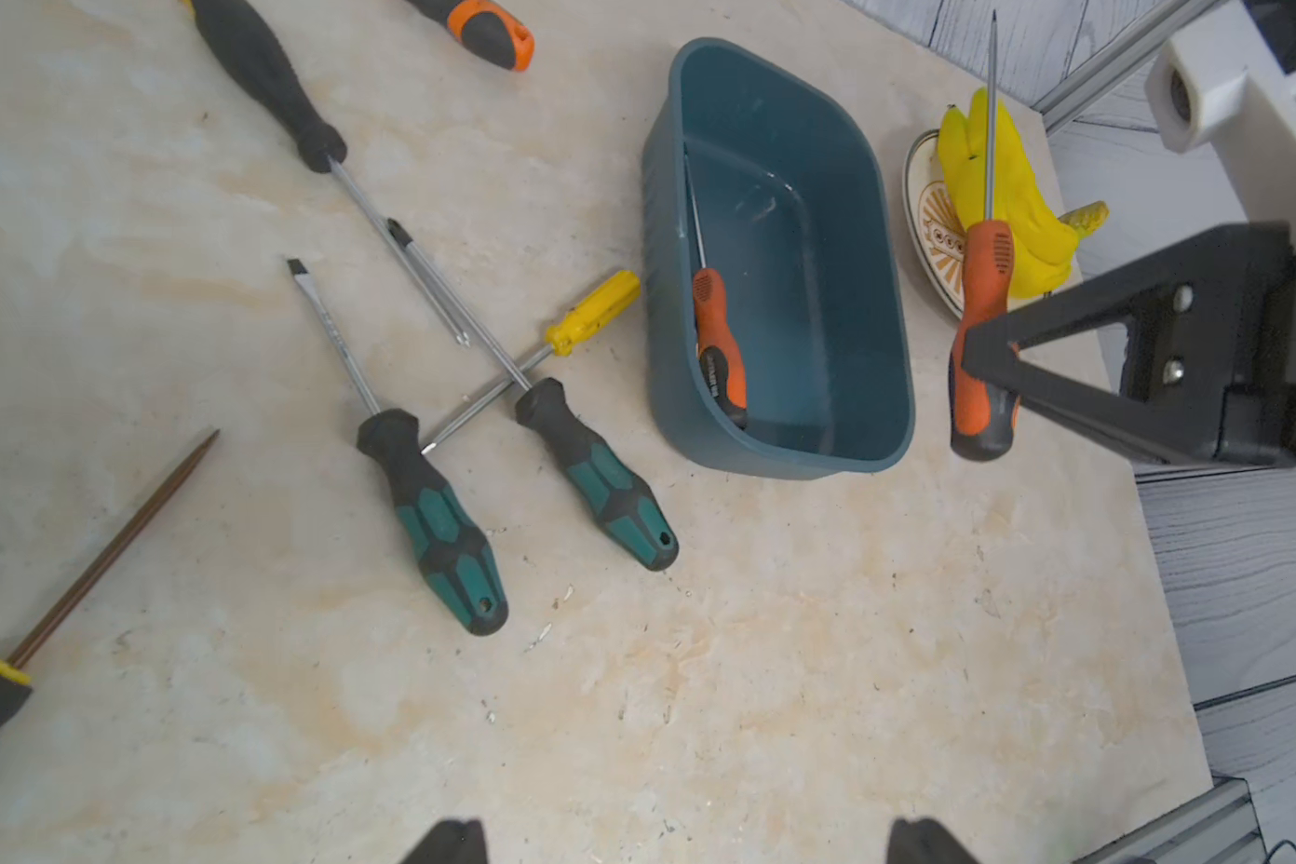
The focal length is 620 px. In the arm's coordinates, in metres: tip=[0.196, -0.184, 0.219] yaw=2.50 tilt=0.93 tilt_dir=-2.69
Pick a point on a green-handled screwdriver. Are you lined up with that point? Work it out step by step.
Green-handled screwdriver: at (452, 551)
Where the gripper would land if it went straight down: (410, 749)
Error right in the image ≈ 0.004 m
Error up in the image ≈ 0.074 m
Image right, in the arm's axes = (cos(yaw), sin(yaw)) = (cos(2.50), sin(2.50)) = (-0.801, 0.598)
Image up, in the arm's axes = (-sin(yaw), cos(yaw)) = (-0.598, -0.801)
Move = error right * image right + error up * image up = 0.004 * (-0.801, 0.598) + 0.074 * (-0.598, -0.801) = (-0.047, -0.057) m
Goal = tip + move = (0.196, -0.184) + (-0.047, -0.057) = (0.149, -0.241) m
Length of the move = sqrt((-0.047)^2 + (-0.057)^2) = 0.074 m
Lined up (within 0.02 m)? 0.074 >= 0.02, so no
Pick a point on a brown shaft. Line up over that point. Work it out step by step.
Brown shaft: at (173, 481)
Where the gripper would land if it went straight down: (410, 749)
Error right in the image ≈ -0.099 m
Error up in the image ≈ 0.094 m
Image right, in the arm's axes = (cos(yaw), sin(yaw)) = (cos(2.50), sin(2.50)) = (-0.801, 0.598)
Image up, in the arm's axes = (-sin(yaw), cos(yaw)) = (-0.598, -0.801)
Move = error right * image right + error up * image up = -0.099 * (-0.801, 0.598) + 0.094 * (-0.598, -0.801) = (0.023, -0.134) m
Goal = tip + move = (0.196, -0.184) + (0.023, -0.134) = (0.219, -0.318) m
Length of the move = sqrt(0.023^2 + (-0.134)^2) = 0.136 m
Lined up before moving (within 0.02 m)? 0.136 >= 0.02, so no
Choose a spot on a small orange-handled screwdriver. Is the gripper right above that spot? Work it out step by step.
Small orange-handled screwdriver: at (986, 408)
Where the gripper would land if it went straight down: (410, 749)
Error right in the image ≈ 0.152 m
Error up in the image ≈ 0.112 m
Image right, in the arm's axes = (cos(yaw), sin(yaw)) = (cos(2.50), sin(2.50)) = (-0.801, 0.598)
Image up, in the arm's axes = (-sin(yaw), cos(yaw)) = (-0.598, -0.801)
Move = error right * image right + error up * image up = 0.152 * (-0.801, 0.598) + 0.112 * (-0.598, -0.801) = (-0.189, 0.001) m
Goal = tip + move = (0.196, -0.184) + (-0.189, 0.001) = (0.007, -0.183) m
Length of the move = sqrt((-0.189)^2 + 0.001^2) = 0.189 m
Lined up (within 0.02 m)? 0.189 >= 0.02, so no
